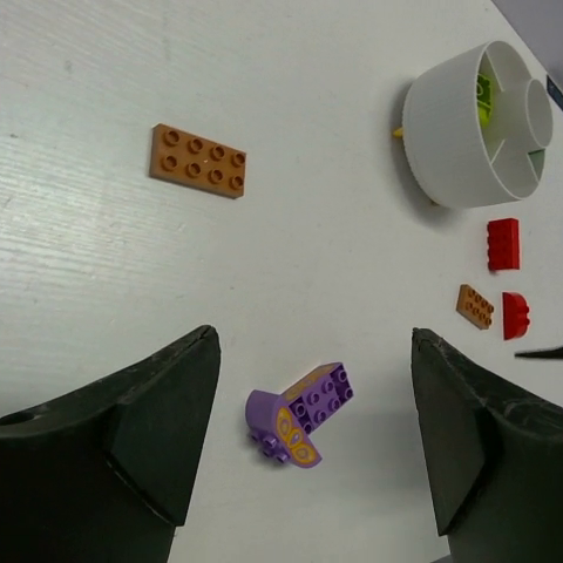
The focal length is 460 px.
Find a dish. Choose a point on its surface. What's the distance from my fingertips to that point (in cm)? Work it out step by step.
Where the fingertips would meet: pixel (313, 338), depth ≈ 14.9 cm
Dish: pixel (445, 141), depth ≈ 40.6 cm
Ahead = object depth − fingertip depth = 40.6 − 14.9 = 25.7 cm
Right of the fingertips ≈ 10.7 cm
Down from the fingertips ≈ -14.5 cm
Straight-line distance = √(ahead² + right² + down²) = √(25.7² + 10.7² + (-14.5)²) = 31.4 cm
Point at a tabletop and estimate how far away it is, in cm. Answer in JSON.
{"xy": [81, 293], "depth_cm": 25.4}
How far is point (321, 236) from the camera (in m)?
0.383
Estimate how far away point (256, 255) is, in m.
0.336
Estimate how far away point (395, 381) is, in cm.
44.2
